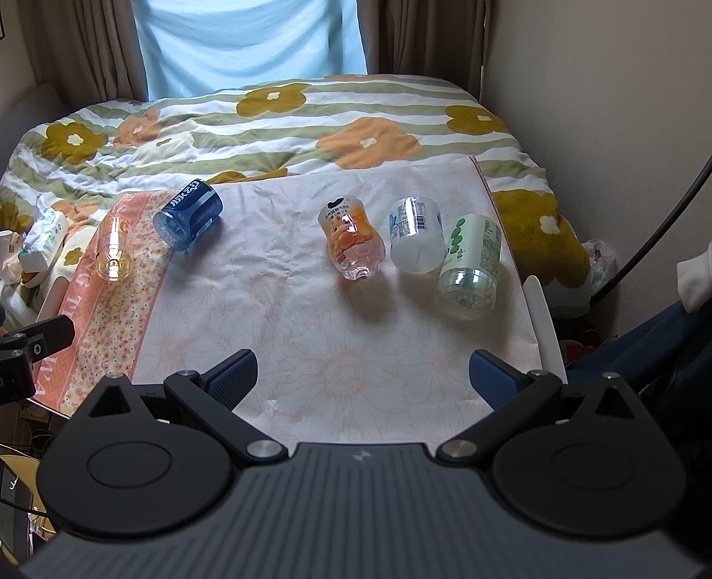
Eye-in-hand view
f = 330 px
Operator: does the green-dotted cup at (470, 267) sit closer to the lens than the blue cup at (189, 218) does
Write 1 for yes and 0 for no.
Robot: 1
Operator: does the orange printed cup at (354, 243) sit closer to the lens than the spot at (184, 247) does
Write 1 for yes and 0 for no.
Robot: 1
Operator: does the spot at (515, 200) sit closer to the lens than the frosted white cup at (416, 241) does
Write 1 for yes and 0 for no.
Robot: 0
Operator: does the spot at (150, 361) sit closer to the lens than the spot at (216, 223) does
Write 1 for yes and 0 for no.
Robot: 1
Operator: Could you estimate how far the spot at (137, 51) is from the camera, in mm?
Robot: 1068 millimeters
Operator: depth from camera for the spot at (522, 134)
In mm, please.
Robot: 1059 millimeters
Operator: How far off is the spot at (427, 34) from whoever took this picture, in mm?
Robot: 1156 millimeters
